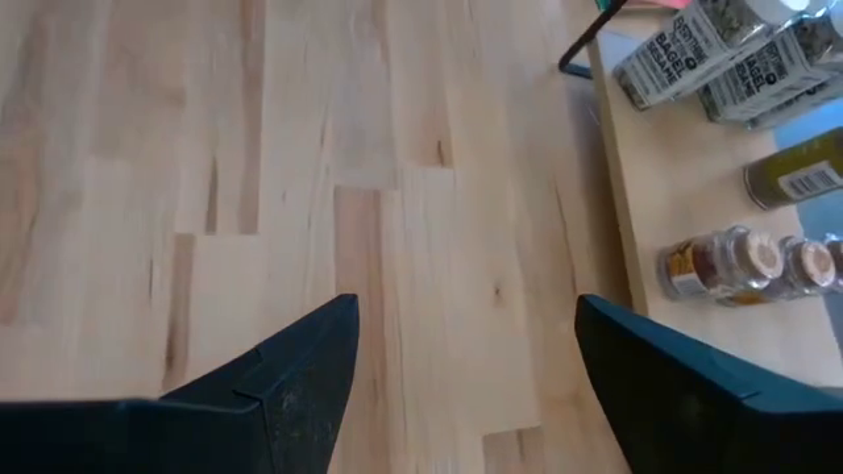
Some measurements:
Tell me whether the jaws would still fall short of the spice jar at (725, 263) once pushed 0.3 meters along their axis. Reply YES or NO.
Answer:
NO
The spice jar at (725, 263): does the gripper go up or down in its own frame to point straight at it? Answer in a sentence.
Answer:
In gripper coordinates, pointing straight at the spice jar at (725, 263) requires the gripper to move down.
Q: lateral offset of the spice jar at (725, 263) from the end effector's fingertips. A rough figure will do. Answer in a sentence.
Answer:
For the fingers to line up with the spice jar at (725, 263), the hand should shift 7 inches to the right.
